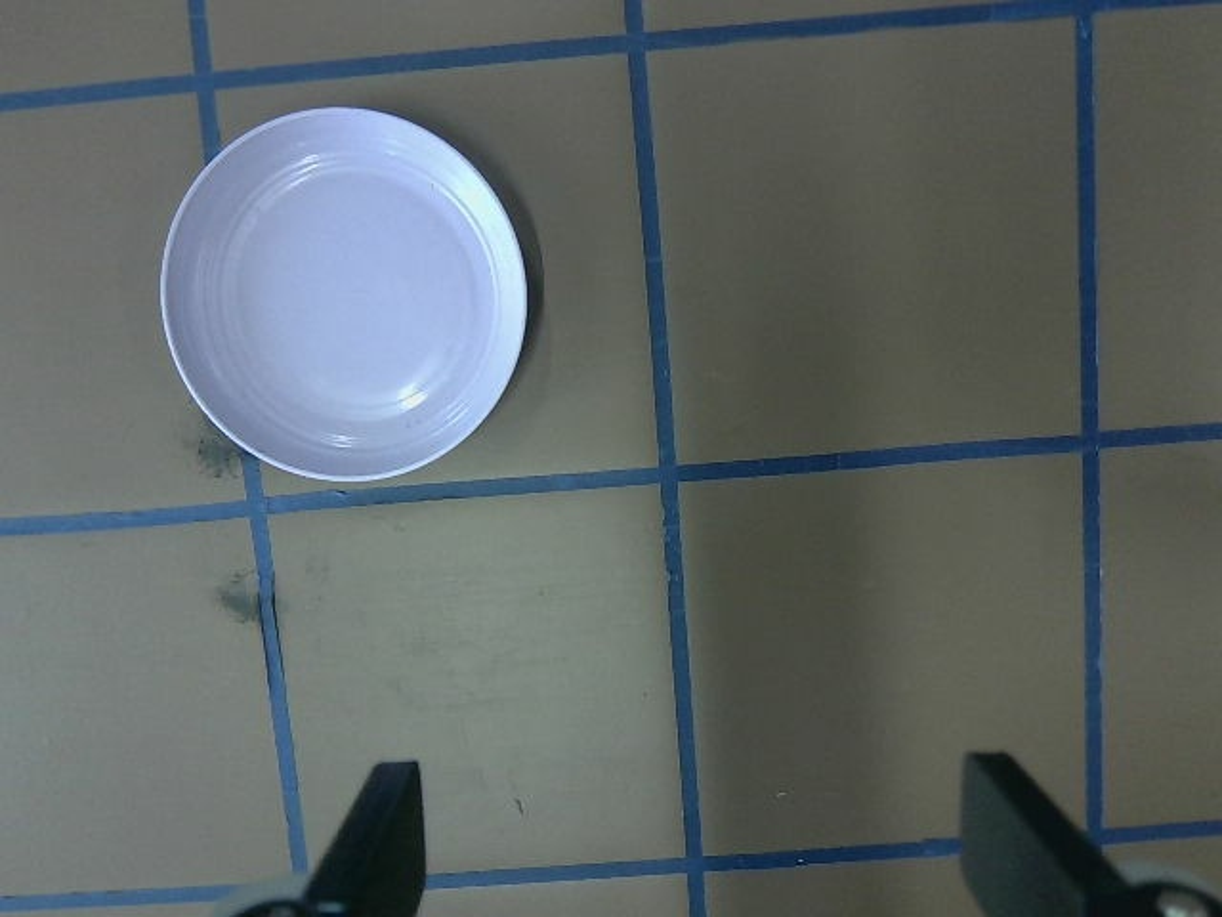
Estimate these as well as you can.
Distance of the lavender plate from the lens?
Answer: Its depth is about 49.6 cm.
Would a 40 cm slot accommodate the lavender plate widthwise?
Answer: Yes
